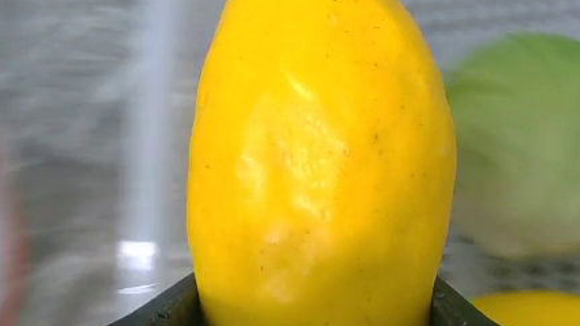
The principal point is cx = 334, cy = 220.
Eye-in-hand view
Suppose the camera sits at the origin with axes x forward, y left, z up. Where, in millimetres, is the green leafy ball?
(208, -86, 30)

